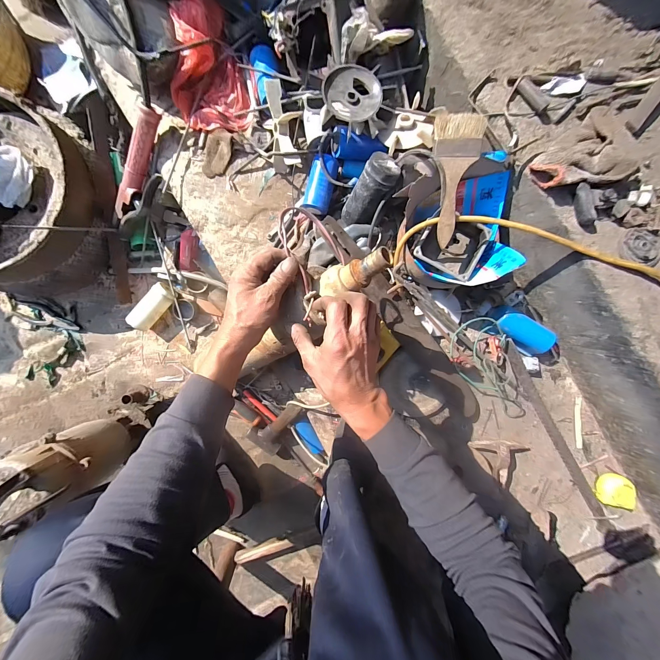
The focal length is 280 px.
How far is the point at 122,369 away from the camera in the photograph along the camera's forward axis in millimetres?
744

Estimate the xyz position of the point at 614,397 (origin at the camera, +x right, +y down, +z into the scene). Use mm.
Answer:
(520, 123, 512)

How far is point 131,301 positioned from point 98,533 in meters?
0.633

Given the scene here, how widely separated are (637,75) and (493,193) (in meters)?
0.238

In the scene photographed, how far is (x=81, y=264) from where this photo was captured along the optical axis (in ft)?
2.199

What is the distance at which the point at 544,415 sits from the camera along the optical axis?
22.99 inches

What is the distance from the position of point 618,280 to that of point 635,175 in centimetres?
16.2

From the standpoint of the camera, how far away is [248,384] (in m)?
0.733

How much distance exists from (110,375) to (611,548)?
4.101 feet

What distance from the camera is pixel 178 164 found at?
22.61 inches

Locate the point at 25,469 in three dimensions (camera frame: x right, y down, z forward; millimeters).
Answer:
(-458, 210, 421)

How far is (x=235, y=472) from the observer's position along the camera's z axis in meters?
0.745

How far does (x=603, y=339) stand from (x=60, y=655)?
728 millimetres

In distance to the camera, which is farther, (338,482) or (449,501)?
(338,482)

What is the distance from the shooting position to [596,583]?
0.523m

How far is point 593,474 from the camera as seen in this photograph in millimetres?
589

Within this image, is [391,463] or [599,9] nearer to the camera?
[391,463]

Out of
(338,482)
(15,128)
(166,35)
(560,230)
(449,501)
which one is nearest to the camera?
(449,501)

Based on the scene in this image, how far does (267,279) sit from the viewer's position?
13.90 inches

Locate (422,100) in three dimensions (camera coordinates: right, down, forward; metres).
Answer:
(0.179, -0.446, 0.544)

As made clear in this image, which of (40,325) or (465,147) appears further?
(40,325)

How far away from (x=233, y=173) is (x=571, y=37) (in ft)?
1.960

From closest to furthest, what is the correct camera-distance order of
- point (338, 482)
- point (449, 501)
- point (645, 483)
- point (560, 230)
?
point (449, 501) < point (338, 482) < point (560, 230) < point (645, 483)
